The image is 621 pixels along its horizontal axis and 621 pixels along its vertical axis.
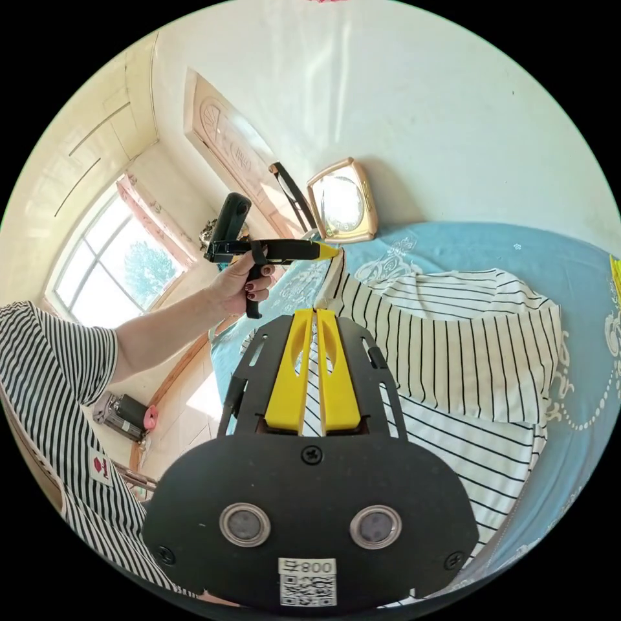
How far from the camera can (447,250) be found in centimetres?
55.2

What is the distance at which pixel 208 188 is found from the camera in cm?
253.2

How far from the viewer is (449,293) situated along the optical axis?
1.460 ft

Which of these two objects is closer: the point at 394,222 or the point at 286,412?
the point at 286,412

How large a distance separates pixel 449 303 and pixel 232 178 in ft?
9.423

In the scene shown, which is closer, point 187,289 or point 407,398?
point 407,398

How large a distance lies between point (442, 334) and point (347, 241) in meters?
0.864

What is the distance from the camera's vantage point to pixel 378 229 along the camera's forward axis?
965 millimetres

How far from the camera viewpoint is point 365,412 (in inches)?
2.42

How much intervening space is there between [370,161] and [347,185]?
19.6 centimetres

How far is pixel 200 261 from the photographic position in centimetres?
328.7

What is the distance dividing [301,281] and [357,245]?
393 millimetres

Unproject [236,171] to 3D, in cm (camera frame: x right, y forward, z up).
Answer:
(-97.6, 180.9, 187.0)

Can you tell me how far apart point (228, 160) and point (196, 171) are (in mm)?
1286

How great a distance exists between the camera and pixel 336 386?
7.1 cm

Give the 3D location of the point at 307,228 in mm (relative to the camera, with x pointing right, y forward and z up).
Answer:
(-31, 1589, 815)

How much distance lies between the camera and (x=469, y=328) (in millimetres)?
348

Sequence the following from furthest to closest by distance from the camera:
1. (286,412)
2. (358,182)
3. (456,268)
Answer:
(358,182)
(456,268)
(286,412)

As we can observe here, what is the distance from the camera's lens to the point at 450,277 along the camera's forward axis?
1.550ft

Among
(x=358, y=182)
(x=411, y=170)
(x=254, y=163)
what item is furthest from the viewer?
(x=254, y=163)

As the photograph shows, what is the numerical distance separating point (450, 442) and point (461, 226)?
820 millimetres

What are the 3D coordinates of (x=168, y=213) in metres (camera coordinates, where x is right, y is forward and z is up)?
(-2.951, 2.689, 2.087)

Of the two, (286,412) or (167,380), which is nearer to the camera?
(286,412)
